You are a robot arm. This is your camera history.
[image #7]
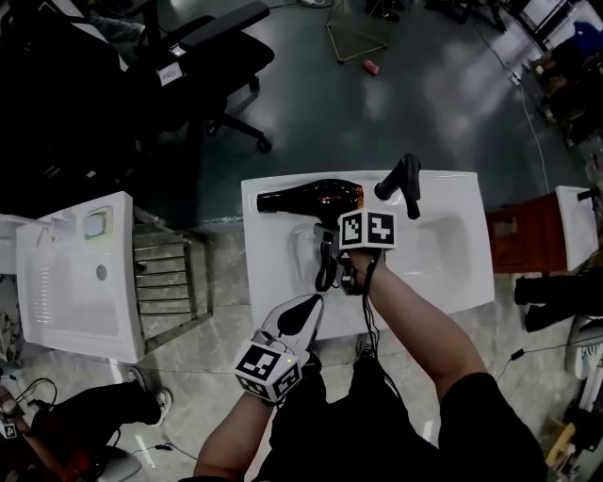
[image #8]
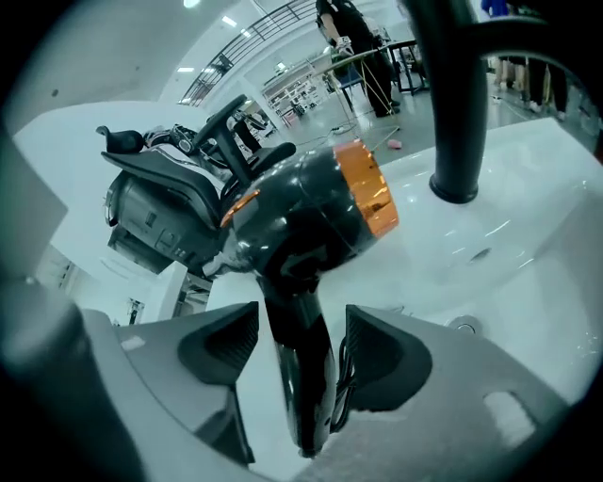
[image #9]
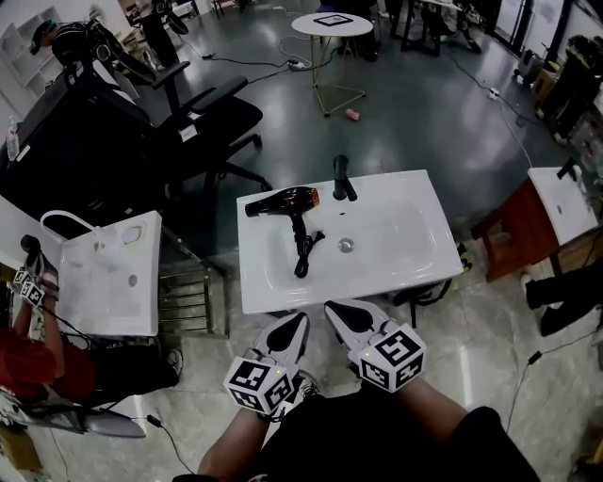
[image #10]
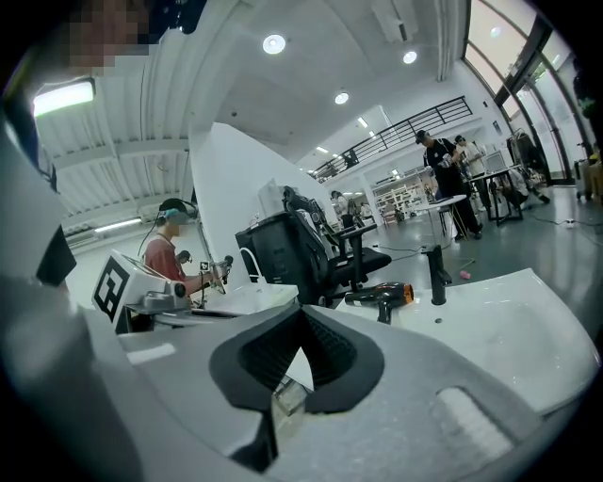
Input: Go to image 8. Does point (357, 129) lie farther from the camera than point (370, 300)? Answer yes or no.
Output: Yes.
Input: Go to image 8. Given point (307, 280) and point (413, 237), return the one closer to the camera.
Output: Point (307, 280).
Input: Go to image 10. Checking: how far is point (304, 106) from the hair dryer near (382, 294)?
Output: 5859 millimeters.
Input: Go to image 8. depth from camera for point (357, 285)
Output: 108 millimeters.
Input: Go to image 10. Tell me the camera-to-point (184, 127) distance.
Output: 1262 millimeters.
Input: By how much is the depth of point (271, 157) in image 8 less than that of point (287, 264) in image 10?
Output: 723 millimeters.
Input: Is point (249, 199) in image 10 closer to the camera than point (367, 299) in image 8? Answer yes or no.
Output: No.
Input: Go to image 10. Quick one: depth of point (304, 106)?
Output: 3929 millimeters.
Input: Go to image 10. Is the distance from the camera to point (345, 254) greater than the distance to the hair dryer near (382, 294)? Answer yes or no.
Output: Yes.
